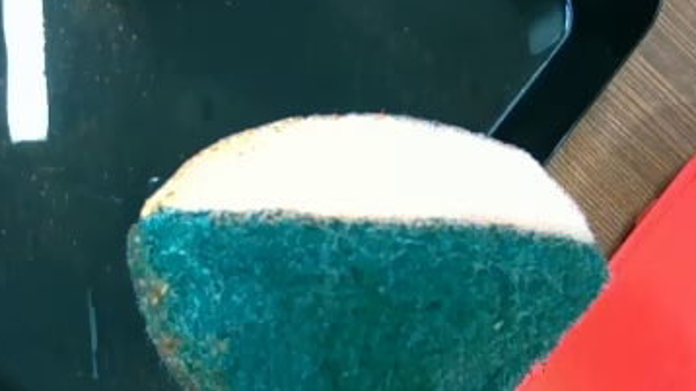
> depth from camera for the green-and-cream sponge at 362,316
6.2 cm.
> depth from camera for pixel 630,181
25.8 cm.
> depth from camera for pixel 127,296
20.4 cm.
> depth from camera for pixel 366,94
22.7 cm.
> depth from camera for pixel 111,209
20.3 cm.
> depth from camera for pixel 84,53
20.2 cm.
